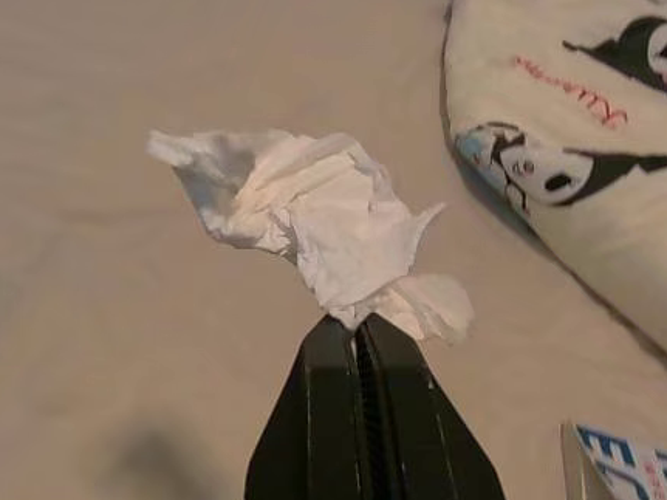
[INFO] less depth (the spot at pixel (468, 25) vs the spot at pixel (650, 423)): The spot at pixel (650, 423)
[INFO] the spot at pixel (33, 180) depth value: 491mm
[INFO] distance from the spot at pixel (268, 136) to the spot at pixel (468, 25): 723mm
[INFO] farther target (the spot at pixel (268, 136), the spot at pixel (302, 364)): The spot at pixel (268, 136)
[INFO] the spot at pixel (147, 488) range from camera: 354mm
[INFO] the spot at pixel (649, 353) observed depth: 538mm
